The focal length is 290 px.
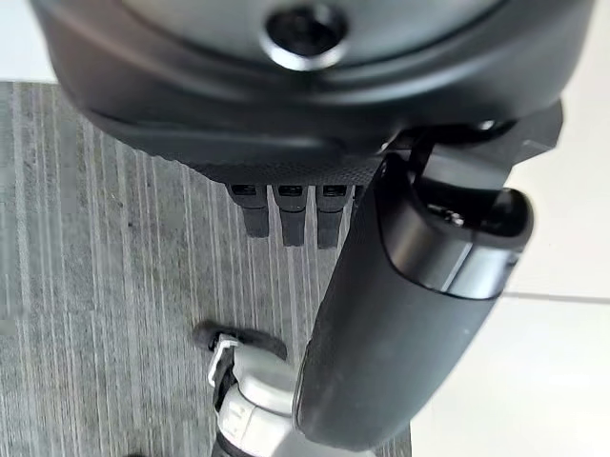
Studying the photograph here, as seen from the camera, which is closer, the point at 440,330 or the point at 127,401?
the point at 440,330

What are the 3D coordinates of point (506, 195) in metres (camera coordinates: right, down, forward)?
(0.040, -0.009, 0.061)

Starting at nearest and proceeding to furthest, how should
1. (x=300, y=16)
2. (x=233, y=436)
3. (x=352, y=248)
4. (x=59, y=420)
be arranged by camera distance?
(x=300, y=16)
(x=352, y=248)
(x=233, y=436)
(x=59, y=420)

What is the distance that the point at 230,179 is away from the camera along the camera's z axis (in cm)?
9.6

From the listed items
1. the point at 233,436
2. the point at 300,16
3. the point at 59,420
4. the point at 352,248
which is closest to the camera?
the point at 300,16

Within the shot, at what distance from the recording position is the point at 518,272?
0.408 m

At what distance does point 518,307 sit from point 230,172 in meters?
0.464

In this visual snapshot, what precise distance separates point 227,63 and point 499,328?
51.9 centimetres

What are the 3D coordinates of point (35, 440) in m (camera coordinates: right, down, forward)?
(-0.495, 0.354, 0.489)

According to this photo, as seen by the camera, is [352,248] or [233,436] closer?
[352,248]

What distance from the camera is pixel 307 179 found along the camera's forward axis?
9.5 cm

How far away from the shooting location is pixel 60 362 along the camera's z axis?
1.640ft

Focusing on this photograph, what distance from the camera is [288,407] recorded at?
0.835ft

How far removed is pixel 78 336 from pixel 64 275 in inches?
4.33

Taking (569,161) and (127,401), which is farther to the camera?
(127,401)

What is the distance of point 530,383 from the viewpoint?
40.0cm

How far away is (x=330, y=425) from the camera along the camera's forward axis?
3.42 inches

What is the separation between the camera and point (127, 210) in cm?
51.9

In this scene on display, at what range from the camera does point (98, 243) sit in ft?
1.671

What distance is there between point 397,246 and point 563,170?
40.8cm

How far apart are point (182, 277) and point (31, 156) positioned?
0.316 metres

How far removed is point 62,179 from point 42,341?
281mm

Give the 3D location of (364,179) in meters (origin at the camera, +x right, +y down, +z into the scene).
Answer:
(0.015, -0.019, 0.093)
